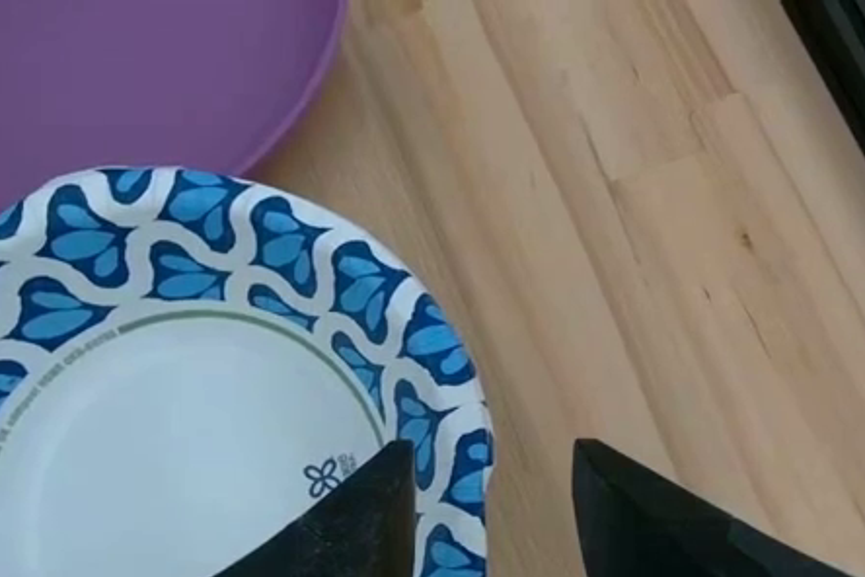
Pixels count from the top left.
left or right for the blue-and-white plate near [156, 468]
left
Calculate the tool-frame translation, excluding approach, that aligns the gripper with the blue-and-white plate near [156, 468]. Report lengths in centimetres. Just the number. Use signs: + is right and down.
[-9.7, 4.4]
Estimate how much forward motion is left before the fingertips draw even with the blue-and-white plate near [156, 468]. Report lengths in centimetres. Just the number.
7.1
